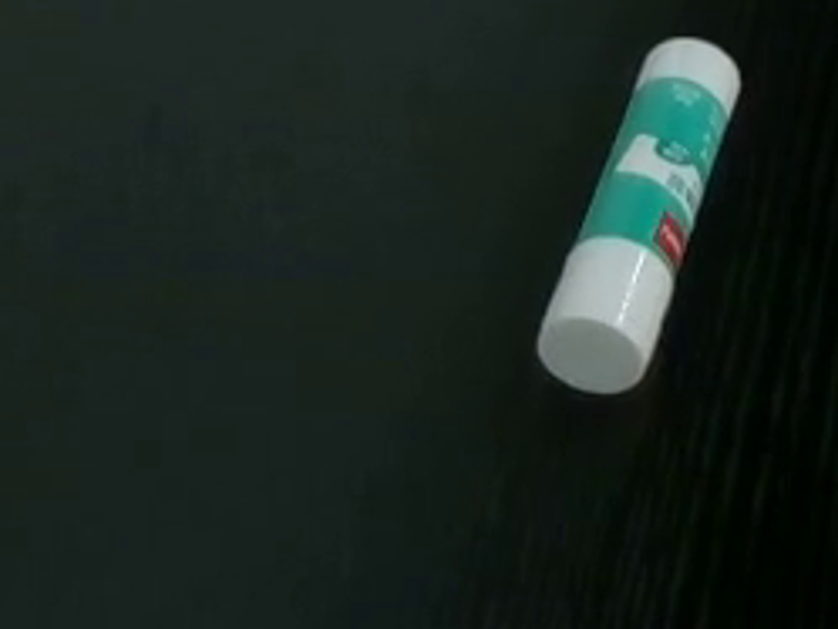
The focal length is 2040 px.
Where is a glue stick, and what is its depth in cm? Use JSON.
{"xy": [600, 327], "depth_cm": 36.0}
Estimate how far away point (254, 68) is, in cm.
44.7
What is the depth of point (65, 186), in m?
0.42
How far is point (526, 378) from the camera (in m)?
0.38
